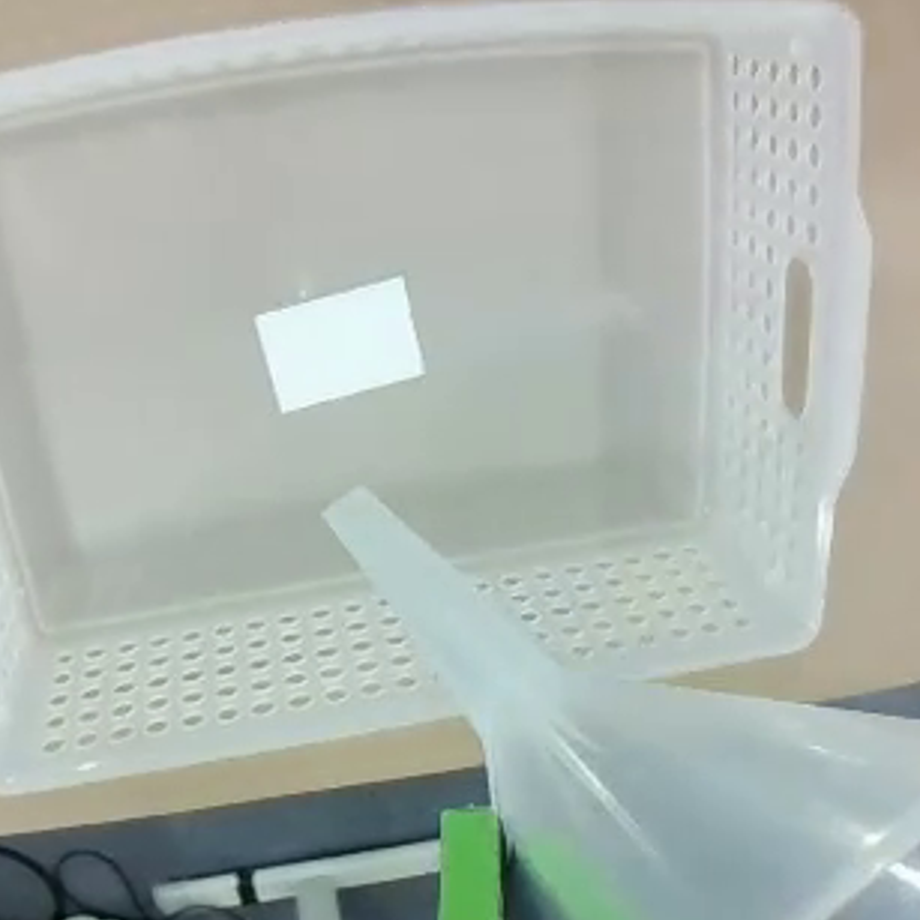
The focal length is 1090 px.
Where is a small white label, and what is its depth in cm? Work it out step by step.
Location: (349, 343)
Edges: (268, 364), (410, 326)
Size in pixels = √((410 − 268)² + (364 − 326)²) = 147 px
Physical size ≈ 4.9 cm
Distance = focal length × physical size ÷ size in pixels = 1090 × 4.9 ÷ 147 = 36.3 cm
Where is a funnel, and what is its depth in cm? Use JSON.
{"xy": [708, 846], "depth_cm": 12.4}
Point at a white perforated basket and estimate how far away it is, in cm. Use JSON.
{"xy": [582, 208], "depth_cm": 34.3}
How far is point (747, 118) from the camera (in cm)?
31.9
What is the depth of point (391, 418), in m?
0.367
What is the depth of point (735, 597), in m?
0.382
